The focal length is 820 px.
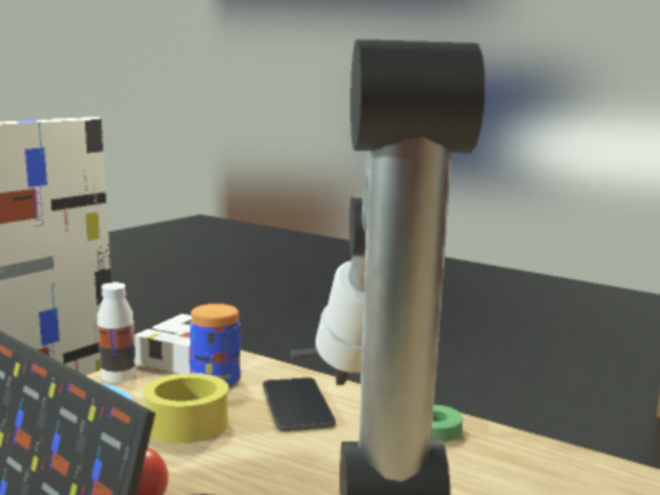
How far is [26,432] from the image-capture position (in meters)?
0.69

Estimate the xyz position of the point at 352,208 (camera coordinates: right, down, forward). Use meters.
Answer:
(0.021, -0.036, 0.776)

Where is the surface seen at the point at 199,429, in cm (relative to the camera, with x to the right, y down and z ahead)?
(-15.4, 21.6, 96.9)

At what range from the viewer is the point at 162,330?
4.023ft

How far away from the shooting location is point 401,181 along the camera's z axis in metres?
0.43

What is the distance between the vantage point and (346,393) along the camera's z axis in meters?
1.12

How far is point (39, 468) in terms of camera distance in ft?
2.18

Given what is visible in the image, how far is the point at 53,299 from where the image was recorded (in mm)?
1368

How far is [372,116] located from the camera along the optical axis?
0.41m

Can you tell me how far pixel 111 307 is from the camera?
113.1 cm

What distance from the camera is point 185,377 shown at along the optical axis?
3.427ft
